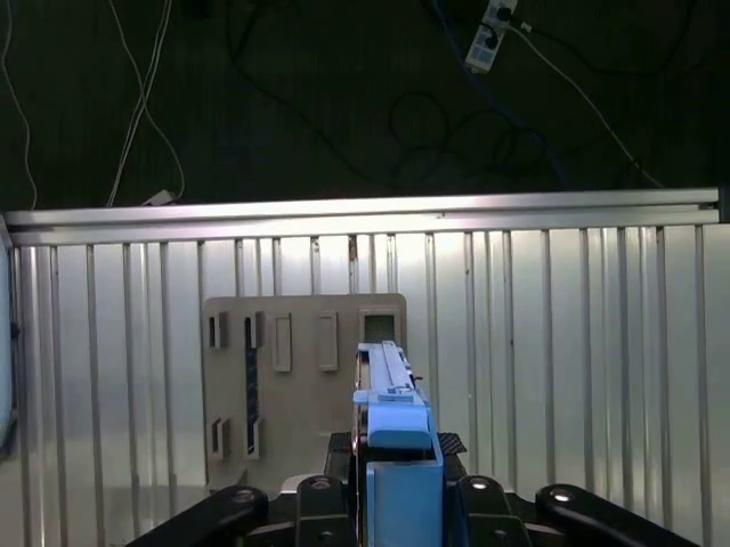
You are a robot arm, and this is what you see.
Let me know whether the spot at pixel <556, 111> is farther from the camera than 2 meters.

No.

Estimate the camera's range to the spot at pixel <259, 283>.

That's 0.472 meters.

From the viewpoint of this shot, is the spot at pixel <340, 235> under 0.9 meters away?

Yes.

Distance of the spot at pixel <683, 294> from the lens?

0.461 meters or so.

what depth is the spot at pixel <278, 358> at

0.455 meters, roughly.

Please determine how far apart the spot at pixel <556, 111> and the spot at pixel <221, 321> are.

I get 1.180 meters.

Does the spot at pixel <221, 321> lie beyond 0.25 meters of the camera?

Yes.

